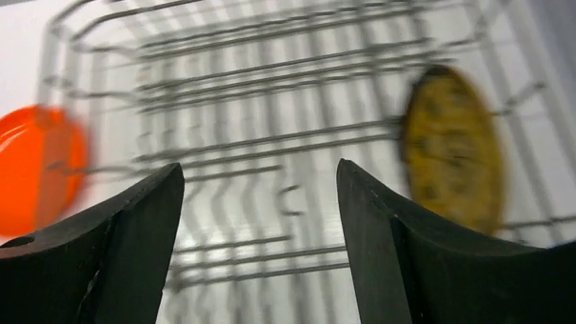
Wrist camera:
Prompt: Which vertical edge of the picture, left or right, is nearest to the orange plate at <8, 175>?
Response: Left

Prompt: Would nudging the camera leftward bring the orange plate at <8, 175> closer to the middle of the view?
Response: Yes

